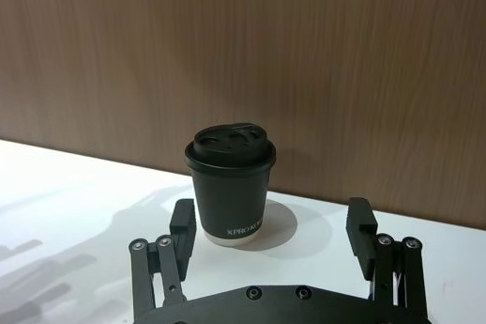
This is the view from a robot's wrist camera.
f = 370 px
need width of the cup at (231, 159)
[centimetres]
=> approximately 7.3 centimetres
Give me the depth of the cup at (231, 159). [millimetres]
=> approximately 332 millimetres
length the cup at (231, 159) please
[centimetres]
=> approximately 12.1 centimetres
